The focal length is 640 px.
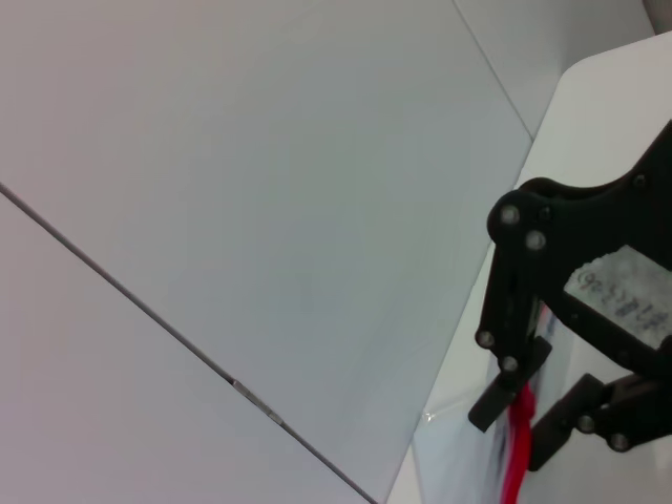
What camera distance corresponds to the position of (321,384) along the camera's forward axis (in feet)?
1.372

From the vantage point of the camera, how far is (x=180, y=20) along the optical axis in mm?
362

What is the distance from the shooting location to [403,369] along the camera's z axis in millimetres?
476

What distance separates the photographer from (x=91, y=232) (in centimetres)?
31.9

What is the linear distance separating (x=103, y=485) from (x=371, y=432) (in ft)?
0.634

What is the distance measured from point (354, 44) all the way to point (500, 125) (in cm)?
19.3

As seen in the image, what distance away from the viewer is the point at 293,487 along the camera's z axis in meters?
0.394

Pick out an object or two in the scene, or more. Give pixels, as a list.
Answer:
- red strip (517, 446)

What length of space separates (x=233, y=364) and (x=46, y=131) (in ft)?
0.523

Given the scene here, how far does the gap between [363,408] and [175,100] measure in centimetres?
23.8

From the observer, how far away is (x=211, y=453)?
357 mm

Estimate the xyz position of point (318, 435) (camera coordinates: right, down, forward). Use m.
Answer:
(-0.007, 0.116, 0.413)

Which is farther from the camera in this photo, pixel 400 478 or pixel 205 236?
pixel 400 478

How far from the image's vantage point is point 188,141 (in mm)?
360

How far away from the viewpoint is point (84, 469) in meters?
0.308

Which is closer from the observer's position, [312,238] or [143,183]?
[143,183]

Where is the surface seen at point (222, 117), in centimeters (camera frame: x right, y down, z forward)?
(-6.3, -8.1, 37.7)
